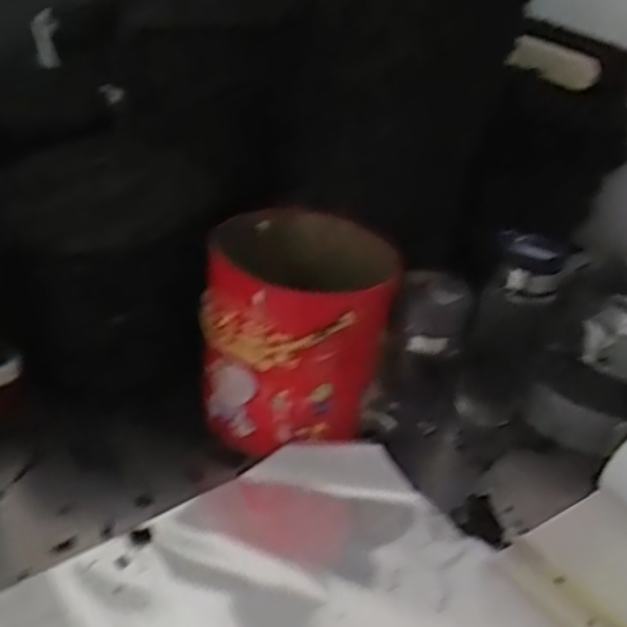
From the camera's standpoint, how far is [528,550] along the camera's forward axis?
0.631 meters

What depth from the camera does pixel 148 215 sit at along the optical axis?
72.8 centimetres

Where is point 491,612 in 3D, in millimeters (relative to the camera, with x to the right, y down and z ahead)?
(140, 235, 600)

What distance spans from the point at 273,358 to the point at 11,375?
24.4cm

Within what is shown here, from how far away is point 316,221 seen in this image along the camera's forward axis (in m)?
0.747

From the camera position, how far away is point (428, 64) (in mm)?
738

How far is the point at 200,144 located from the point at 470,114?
0.294 m

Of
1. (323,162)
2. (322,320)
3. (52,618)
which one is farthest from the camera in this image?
(323,162)

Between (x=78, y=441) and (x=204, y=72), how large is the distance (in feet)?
1.345

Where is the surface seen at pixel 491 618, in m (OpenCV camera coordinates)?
(0.139, 0.237, 0.596)

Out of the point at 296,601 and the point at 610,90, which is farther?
the point at 610,90

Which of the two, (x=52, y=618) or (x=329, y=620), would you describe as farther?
(x=329, y=620)

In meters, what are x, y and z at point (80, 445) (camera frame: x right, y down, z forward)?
(-0.215, 0.122, 0.701)

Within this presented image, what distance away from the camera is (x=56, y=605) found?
1.748 feet

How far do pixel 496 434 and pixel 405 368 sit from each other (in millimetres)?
143

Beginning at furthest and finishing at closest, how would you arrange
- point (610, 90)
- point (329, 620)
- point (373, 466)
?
point (610, 90) → point (373, 466) → point (329, 620)

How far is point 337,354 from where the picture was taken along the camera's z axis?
0.690 metres

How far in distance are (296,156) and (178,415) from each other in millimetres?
307

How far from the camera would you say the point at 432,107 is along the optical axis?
30.00 inches

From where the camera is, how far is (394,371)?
2.499 ft

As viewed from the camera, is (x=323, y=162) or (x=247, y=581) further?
(x=323, y=162)

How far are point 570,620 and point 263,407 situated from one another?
308 mm

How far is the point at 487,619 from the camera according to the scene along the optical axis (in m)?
0.595
